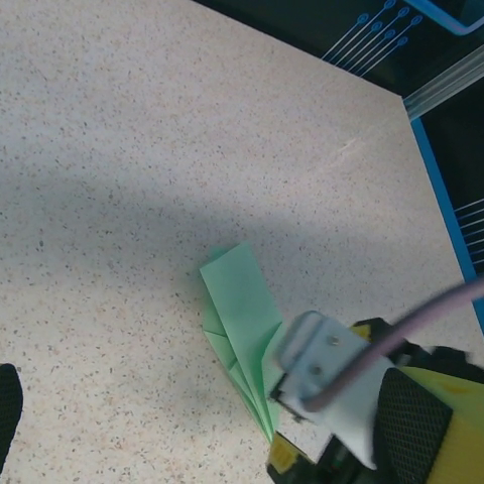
Q: In the left-right direction, how far is the plane at (242, 312) from the fingers?
Options: left by 4.6cm | right by 4.6cm
A: right by 4.6cm
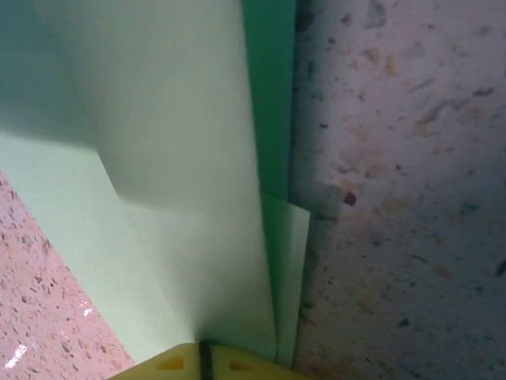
Q: In the left-right direction, how far is the paper at (172, 151) from the fingers?
A: Left by 0.7cm.
